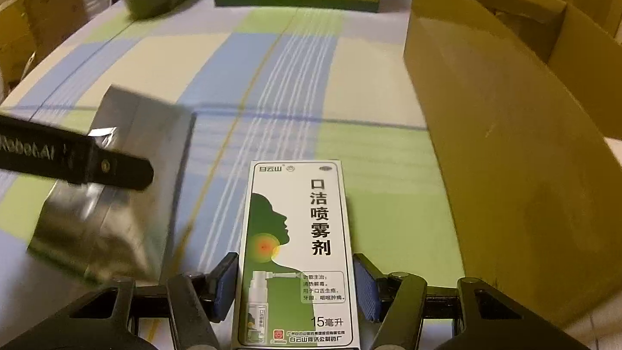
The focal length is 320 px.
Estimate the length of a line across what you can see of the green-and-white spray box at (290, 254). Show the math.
Real size ≈ 4.5 cm
Endpoints: (240, 255), (351, 253)
Size in pixels = √((351 - 240)² + (255 - 253)²) = 111 px
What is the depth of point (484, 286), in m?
0.08
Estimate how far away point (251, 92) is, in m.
0.31
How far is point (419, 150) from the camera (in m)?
0.25
